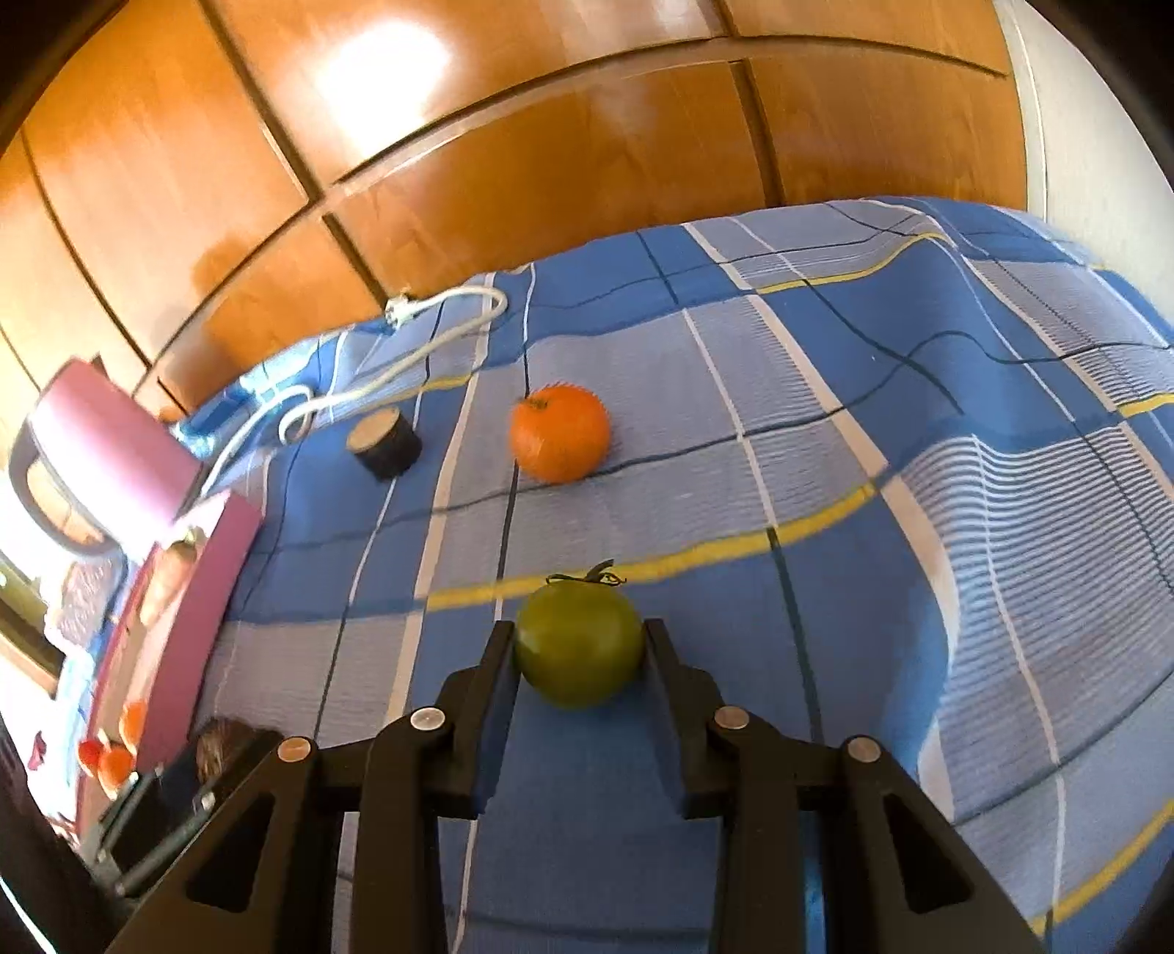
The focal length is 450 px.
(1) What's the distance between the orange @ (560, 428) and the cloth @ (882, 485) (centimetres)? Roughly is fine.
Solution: Around 11 cm, point to point.
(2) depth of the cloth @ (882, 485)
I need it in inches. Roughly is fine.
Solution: Roughly 5 in from the viewpoint.
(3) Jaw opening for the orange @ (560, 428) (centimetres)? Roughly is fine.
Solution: Maybe 4 cm.
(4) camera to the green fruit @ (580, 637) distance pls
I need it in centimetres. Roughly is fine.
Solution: Somewhere near 10 cm.
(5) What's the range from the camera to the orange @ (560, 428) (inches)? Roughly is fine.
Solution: Around 6 in.
